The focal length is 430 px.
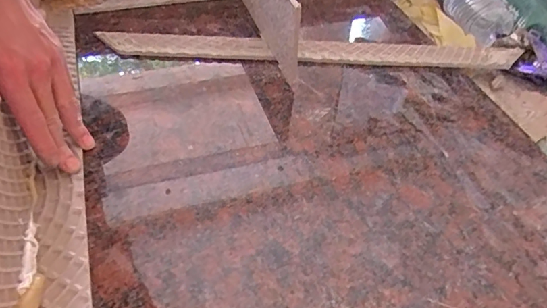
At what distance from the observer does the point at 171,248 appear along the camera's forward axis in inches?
14.43

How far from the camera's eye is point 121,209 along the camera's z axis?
0.39 m

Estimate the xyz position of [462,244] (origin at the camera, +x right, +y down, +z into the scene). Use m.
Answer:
(0.171, 0.082, 0.386)

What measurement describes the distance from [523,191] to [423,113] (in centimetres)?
14.2

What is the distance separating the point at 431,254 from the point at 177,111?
311mm

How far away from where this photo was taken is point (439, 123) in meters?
0.51

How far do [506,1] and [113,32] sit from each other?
59.8 centimetres

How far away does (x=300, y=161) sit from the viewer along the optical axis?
1.472ft

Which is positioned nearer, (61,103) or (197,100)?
(61,103)

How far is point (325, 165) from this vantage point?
0.45m

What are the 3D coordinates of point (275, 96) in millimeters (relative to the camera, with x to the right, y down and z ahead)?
(3, -71, 525)

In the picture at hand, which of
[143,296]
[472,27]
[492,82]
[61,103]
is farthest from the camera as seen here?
[472,27]

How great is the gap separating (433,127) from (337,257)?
22.1 cm

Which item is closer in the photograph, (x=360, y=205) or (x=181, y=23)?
(x=360, y=205)

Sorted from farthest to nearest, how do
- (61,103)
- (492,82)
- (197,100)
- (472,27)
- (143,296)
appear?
(472,27), (492,82), (197,100), (61,103), (143,296)

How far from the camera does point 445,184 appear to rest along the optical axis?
17.26 inches

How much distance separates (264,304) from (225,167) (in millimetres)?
153

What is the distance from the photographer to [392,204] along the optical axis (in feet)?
1.36

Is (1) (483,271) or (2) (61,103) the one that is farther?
(2) (61,103)

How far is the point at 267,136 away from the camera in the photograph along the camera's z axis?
0.47 metres

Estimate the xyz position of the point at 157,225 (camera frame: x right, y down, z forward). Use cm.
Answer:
(-10.4, 6.4, 38.3)

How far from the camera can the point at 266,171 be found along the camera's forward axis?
0.44 m

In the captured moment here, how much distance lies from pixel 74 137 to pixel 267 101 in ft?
0.71
